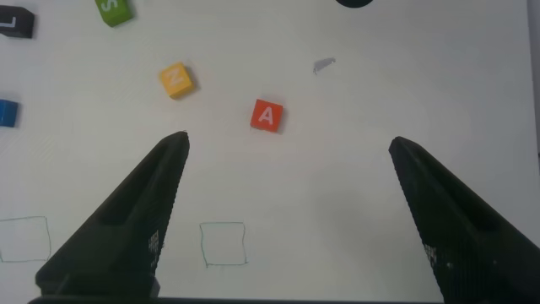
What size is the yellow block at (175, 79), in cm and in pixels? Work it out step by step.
Real size ≈ 3.3 cm
Edges: (169, 66), (183, 94)
Size in pixels = √((183 - 169)² + (94 - 66)²) = 31 px
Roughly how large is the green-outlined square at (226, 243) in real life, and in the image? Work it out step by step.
Real size ≈ 4.8 cm
Edges: (200, 245), (243, 242)
Size in pixels = √((243 - 200)² + (245 - 242)²) = 43 px
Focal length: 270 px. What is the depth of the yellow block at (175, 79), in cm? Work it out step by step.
Distance = focal length · real size / size in pixels = 270 · 3.3 / 31 = 28.7 cm
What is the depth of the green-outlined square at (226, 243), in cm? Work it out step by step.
Distance = focal length · real size / size in pixels = 270 · 4.8 / 43 = 30.1 cm
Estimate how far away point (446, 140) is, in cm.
31.3
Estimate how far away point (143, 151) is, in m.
0.314
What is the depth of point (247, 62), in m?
0.318
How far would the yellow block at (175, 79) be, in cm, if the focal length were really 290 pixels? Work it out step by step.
Distance = focal length · real size / size in pixels = 290 · 3.3 / 31 = 30.9 cm
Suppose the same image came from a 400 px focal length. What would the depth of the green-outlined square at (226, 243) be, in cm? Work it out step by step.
Distance = focal length · real size / size in pixels = 400 · 4.8 / 43 = 44.7 cm
